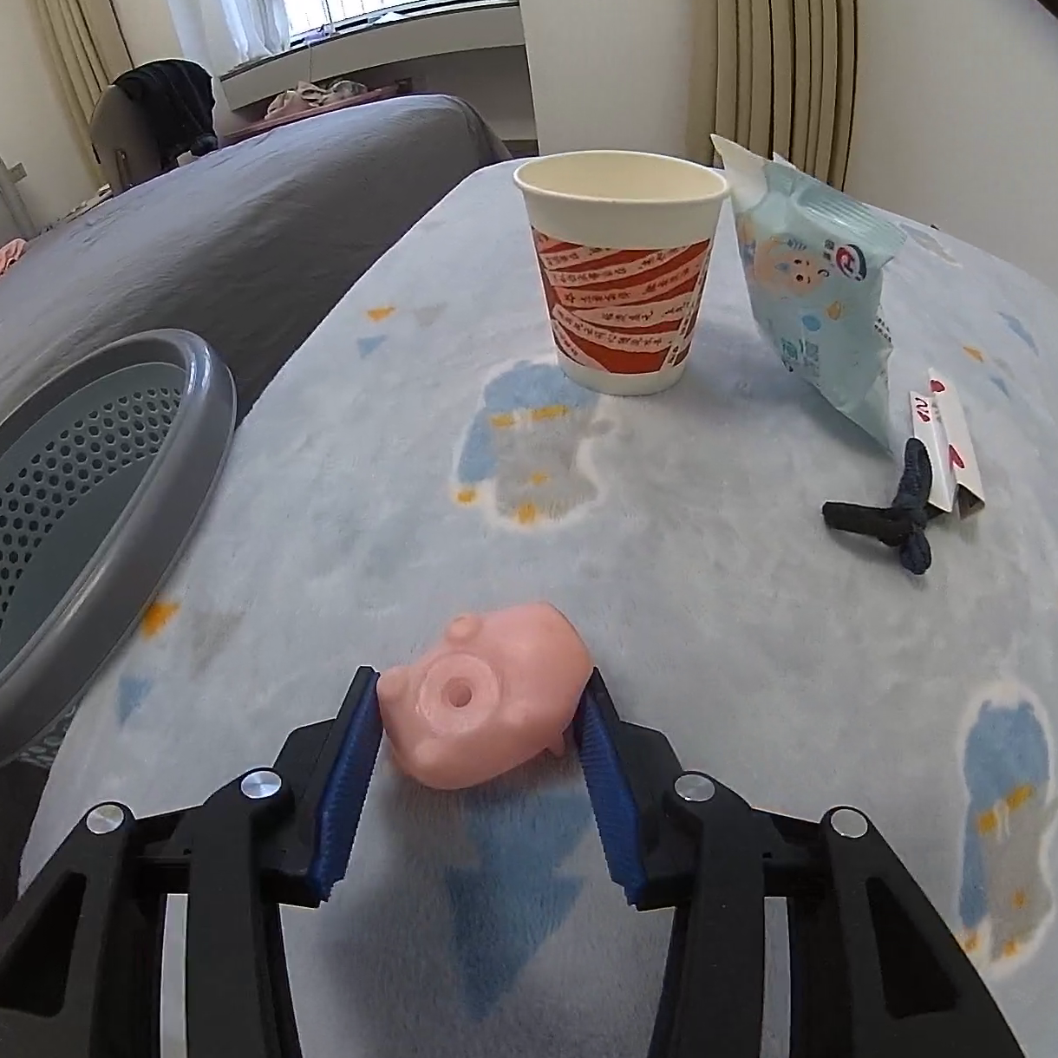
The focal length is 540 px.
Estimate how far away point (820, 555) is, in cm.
13.7
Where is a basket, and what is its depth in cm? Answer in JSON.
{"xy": [162, 510], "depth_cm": 16.2}
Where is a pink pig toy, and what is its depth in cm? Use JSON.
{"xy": [487, 709], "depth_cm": 10.1}
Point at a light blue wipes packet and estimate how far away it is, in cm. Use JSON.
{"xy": [821, 293], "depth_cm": 12.1}
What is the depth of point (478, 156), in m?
0.81
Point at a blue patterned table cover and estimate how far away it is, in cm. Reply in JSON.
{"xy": [318, 527], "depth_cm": 16.7}
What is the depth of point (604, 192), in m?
0.16
